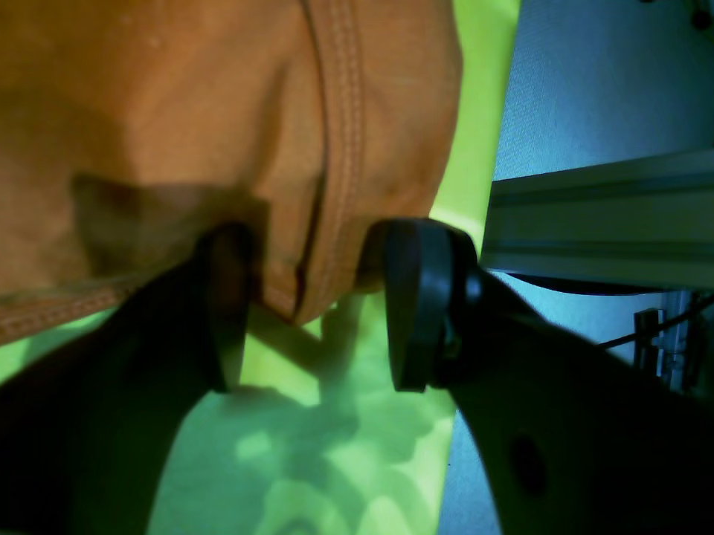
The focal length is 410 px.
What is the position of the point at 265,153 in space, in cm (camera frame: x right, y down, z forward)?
(-2.6, -3.2, 11.2)

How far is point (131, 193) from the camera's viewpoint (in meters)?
0.103

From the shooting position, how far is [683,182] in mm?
188

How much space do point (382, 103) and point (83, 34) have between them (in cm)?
8.0

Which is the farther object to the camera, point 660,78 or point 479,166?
point 660,78

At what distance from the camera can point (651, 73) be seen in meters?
1.426

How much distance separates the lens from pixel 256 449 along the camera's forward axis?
122 millimetres

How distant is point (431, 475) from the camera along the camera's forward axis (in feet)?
0.508

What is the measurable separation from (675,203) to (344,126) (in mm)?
164

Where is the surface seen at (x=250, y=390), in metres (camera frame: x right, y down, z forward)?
(-0.033, 0.038, 0.122)

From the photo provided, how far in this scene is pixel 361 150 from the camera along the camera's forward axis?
0.115 m

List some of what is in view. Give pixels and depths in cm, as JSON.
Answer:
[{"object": "orange cloth", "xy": [320, 224], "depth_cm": 11.4}]

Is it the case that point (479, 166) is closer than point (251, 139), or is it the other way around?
point (251, 139)

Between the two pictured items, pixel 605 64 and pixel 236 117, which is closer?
pixel 236 117

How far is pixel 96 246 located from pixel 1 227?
0.82 inches

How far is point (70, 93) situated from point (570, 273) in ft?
0.785

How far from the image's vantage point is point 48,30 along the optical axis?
3.71 inches

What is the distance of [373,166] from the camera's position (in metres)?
0.116
